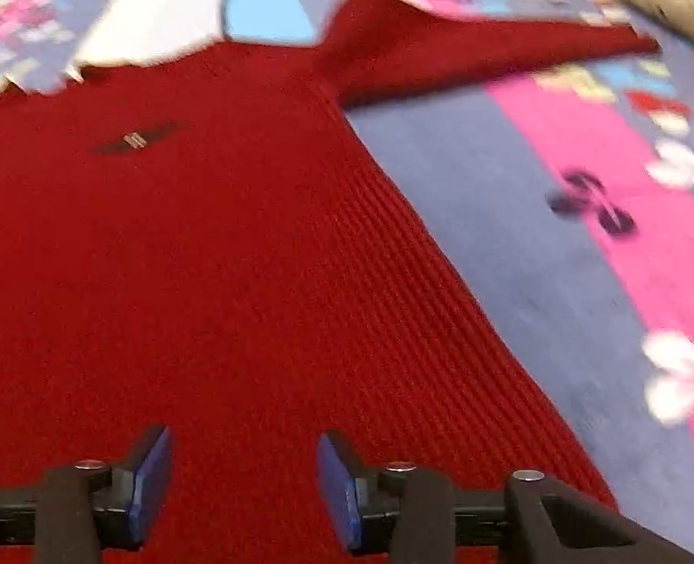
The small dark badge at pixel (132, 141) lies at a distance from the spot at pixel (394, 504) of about 16.1 inches.
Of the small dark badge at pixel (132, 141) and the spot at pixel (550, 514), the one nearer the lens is the spot at pixel (550, 514).
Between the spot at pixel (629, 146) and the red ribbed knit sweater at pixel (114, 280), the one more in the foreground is the red ribbed knit sweater at pixel (114, 280).
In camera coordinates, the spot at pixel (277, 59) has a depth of 20.1 inches.
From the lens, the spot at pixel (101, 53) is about 25.6 inches away.
